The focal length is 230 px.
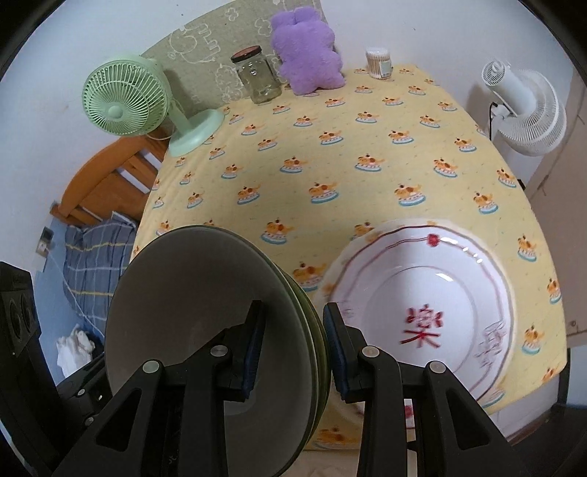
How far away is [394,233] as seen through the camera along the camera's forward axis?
191 mm

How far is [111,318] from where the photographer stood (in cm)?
9.9

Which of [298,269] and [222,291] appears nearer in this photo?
[222,291]

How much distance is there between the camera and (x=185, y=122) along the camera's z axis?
0.456 m

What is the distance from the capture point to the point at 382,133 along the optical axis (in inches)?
12.12

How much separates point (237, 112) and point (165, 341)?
1.741 ft

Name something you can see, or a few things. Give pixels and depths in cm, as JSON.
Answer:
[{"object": "red character", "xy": [422, 334], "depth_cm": 17.2}]

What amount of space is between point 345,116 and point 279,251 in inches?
10.87

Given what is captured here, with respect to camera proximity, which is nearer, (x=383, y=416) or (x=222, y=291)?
(x=383, y=416)

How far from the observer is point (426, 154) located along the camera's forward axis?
0.883 feet

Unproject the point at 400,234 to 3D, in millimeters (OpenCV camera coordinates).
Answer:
(99, -16, 189)

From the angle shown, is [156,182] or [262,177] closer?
[262,177]

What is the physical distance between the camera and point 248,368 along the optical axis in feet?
0.238

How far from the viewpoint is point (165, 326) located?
12.5 cm

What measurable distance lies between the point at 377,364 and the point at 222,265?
0.085 metres

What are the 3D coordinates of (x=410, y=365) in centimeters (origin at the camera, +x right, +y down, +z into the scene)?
(4.6, 4.5, 7.2)

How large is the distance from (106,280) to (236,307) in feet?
3.127

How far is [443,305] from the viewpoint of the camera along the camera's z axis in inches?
6.80
